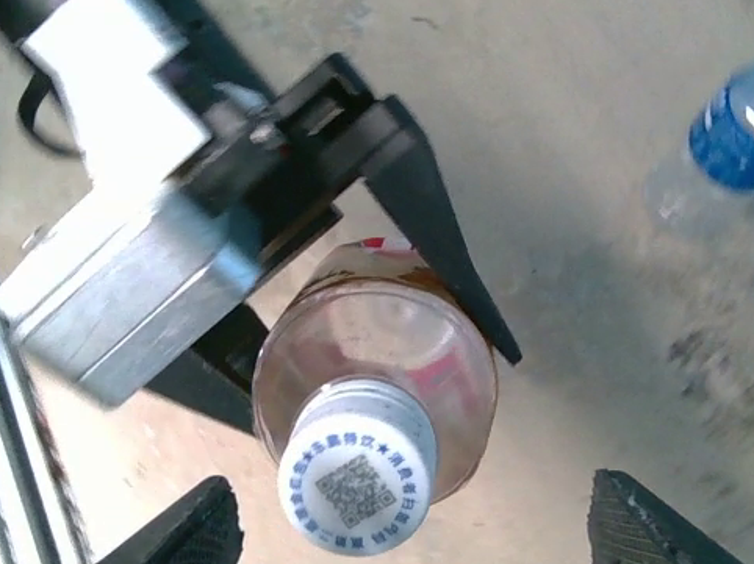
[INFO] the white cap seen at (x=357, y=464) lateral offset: left: 1 cm
